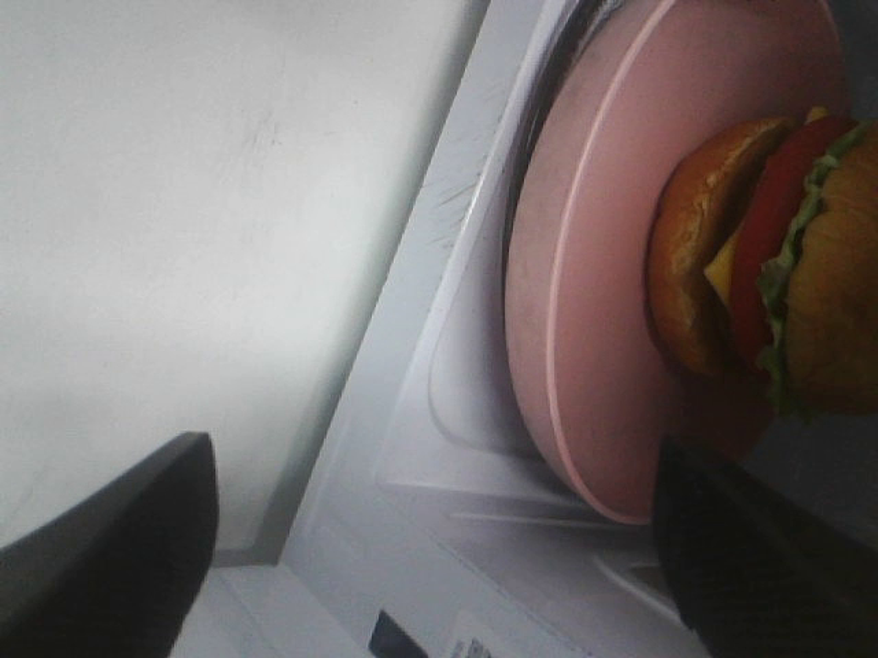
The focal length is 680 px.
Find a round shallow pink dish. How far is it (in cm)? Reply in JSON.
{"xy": [672, 71], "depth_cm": 25.4}
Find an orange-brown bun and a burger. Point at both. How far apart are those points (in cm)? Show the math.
Orange-brown bun: at (705, 198), depth ≈ 24.8 cm
Burger: at (763, 257), depth ≈ 23.0 cm
Gap across the image ≈ 2.6 cm
Depth gap = 24.8 − 23.0 = 1.8 cm
Distance = √(gap across the image² + depth gap²) = √(2.6² + 1.8²) = 3.2 cm
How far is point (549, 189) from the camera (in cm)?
19.1
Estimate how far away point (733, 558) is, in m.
0.096
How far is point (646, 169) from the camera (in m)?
0.259
